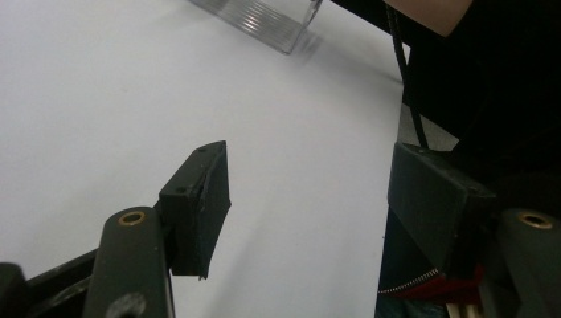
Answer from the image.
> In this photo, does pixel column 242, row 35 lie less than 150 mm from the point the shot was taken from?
No.
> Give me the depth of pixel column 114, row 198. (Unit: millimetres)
183 mm.
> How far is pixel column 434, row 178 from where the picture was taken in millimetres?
80 mm.
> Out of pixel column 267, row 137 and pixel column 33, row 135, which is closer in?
Pixel column 33, row 135.
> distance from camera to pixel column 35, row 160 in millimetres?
179 mm.
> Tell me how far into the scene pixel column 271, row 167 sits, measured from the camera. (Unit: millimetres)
244 mm.
